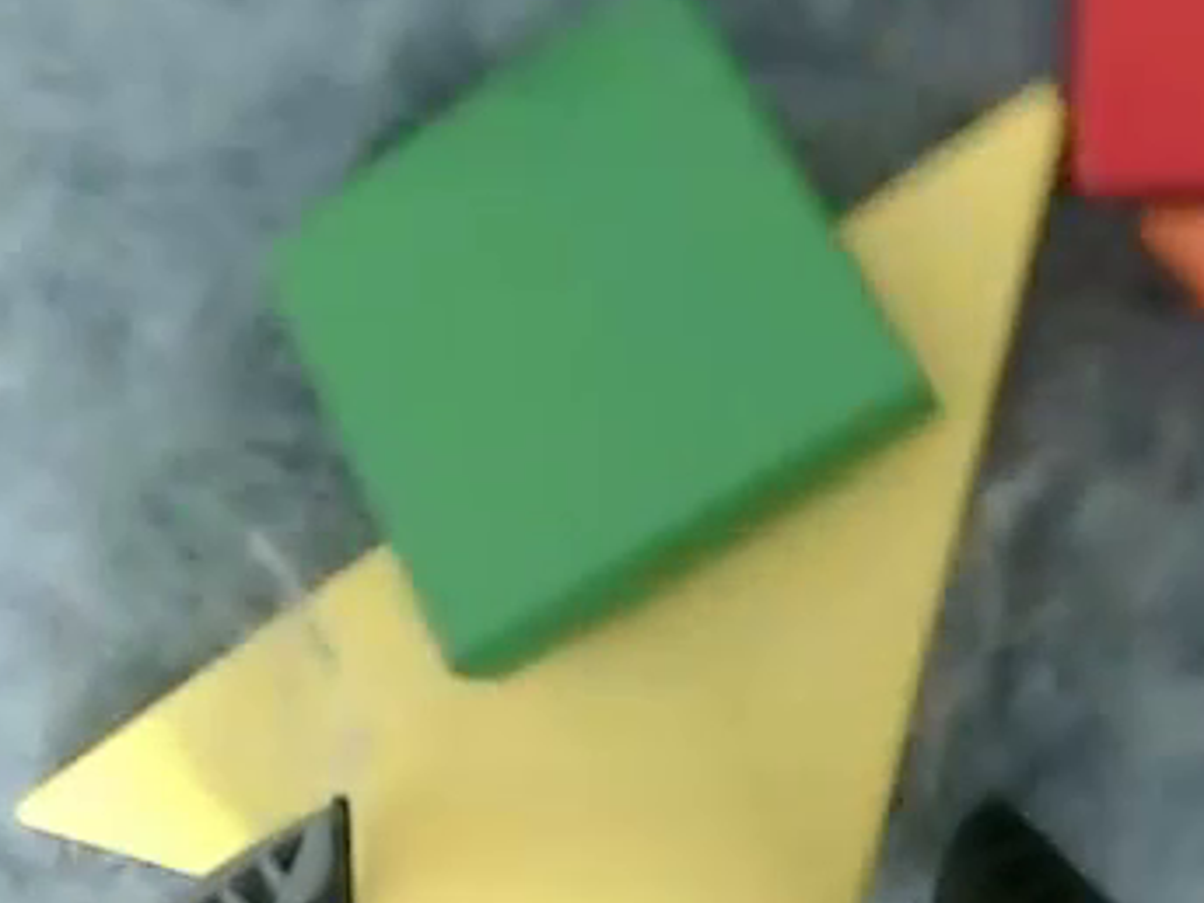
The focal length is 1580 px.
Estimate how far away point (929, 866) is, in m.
0.129
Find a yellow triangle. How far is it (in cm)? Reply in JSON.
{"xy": [635, 799], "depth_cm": 12.4}
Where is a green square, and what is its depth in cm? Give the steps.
Pixel: (589, 313)
Endpoints: (350, 467), (808, 183)
Apparent span = sqrt((808 - 350)^2 + (467 - 183)^2) = 539 px
True span ≈ 3.8 cm
Depth = focal length * true span / apparent span = 1580 * 3.8 / 539 = 11.1 cm
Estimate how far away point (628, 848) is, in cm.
12.5
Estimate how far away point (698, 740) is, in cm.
12.2
